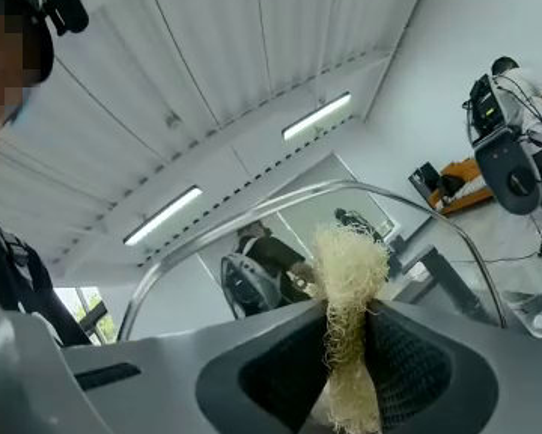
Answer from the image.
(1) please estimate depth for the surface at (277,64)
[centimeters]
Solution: Somewhere near 222.9cm.
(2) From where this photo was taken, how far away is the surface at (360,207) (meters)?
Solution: Its depth is about 4.394m.
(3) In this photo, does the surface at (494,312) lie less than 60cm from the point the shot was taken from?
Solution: Yep
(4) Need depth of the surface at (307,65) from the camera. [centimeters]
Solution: It's roughly 245.1cm from the lens.
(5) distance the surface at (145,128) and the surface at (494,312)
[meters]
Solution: Straight line: 2.655m.
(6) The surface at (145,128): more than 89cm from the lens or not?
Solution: Yep
